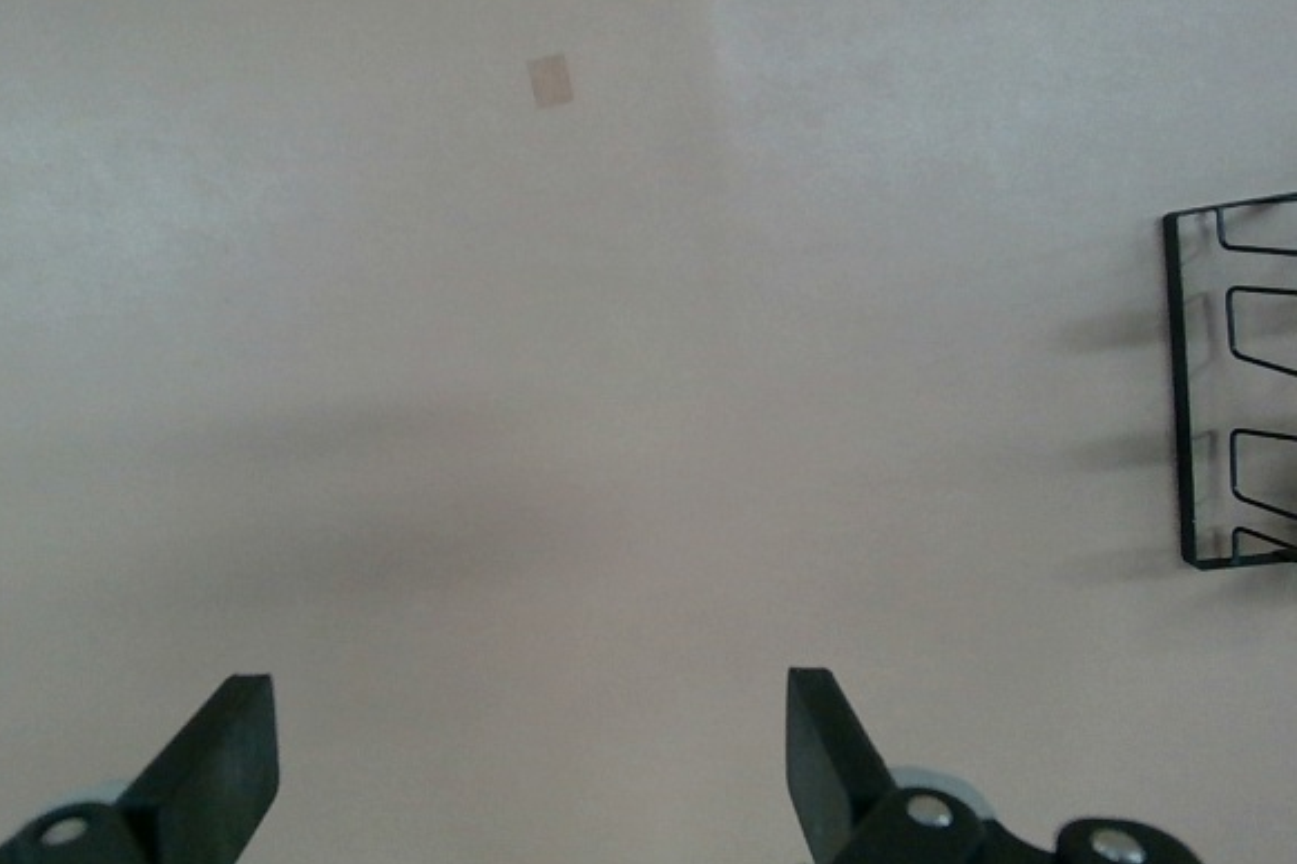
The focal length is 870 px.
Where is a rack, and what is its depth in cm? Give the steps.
Pixel: (1231, 255)
Edge pixels: (1228, 204), (1228, 568)
Size in the image = 568 - 204 = 364 px
Real size: about 22.9 cm
Depth = focal length * real size / size in the image = 870 * 22.9 / 364 = 54.7 cm
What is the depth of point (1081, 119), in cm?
51.6
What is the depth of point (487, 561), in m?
0.576
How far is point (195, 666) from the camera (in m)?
0.599
